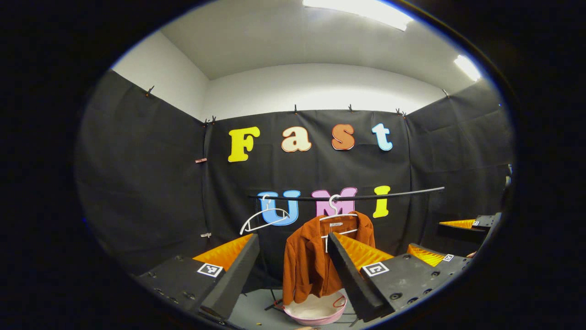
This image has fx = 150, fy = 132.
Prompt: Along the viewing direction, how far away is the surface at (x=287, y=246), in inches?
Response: approximately 19.7 inches

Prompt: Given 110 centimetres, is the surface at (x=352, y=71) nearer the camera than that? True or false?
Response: false

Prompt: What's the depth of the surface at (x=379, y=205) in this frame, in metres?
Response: approximately 0.998 metres

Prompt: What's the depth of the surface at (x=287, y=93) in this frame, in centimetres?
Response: approximately 166.7 centimetres

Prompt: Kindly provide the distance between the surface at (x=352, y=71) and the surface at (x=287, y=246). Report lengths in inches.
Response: approximately 97.0 inches

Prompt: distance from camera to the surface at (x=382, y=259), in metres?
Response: approximately 0.079 metres

